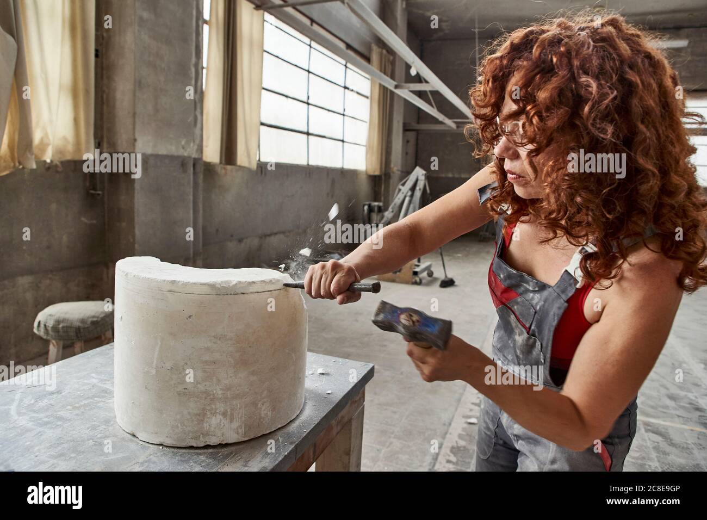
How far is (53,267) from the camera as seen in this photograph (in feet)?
12.5

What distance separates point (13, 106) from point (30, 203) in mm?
720

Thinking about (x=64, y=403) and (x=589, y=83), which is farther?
(x=64, y=403)

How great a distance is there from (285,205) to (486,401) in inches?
252

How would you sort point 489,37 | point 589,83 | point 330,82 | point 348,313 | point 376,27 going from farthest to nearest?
1. point 489,37
2. point 330,82
3. point 348,313
4. point 376,27
5. point 589,83

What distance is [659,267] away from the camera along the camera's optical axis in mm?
997

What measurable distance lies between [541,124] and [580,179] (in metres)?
0.15

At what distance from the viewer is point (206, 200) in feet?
19.1

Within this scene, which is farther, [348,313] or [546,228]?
[348,313]

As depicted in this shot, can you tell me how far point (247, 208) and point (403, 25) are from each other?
7259mm

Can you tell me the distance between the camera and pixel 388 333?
4.86m

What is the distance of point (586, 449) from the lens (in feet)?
4.03

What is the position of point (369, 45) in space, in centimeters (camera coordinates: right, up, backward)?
(35, 460, -1029)

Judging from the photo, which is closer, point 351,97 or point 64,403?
point 64,403

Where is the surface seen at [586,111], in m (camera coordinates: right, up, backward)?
(0.49, 0.31, -1.01)

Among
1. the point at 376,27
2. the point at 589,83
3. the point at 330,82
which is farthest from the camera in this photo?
the point at 330,82

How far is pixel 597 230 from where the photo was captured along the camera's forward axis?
105cm

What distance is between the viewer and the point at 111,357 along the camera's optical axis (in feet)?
6.20

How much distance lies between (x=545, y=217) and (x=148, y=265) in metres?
1.12

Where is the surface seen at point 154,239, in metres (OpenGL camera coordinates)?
(-1.74, 0.18, -4.18)

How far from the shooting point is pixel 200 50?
4.63 metres

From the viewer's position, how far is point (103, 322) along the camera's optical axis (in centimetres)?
276

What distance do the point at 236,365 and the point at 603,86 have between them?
3.67 ft
